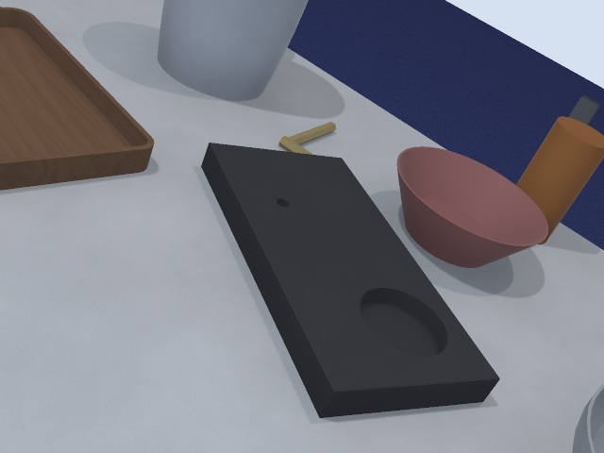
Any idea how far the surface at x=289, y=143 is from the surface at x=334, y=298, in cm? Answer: 15.3
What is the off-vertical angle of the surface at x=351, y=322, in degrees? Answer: 90
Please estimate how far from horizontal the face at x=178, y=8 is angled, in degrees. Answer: 85
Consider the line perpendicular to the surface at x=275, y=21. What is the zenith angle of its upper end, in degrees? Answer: 87
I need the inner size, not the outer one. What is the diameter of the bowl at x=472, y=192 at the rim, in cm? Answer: 9.1
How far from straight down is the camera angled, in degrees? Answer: 58
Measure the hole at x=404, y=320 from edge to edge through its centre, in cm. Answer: 4.2
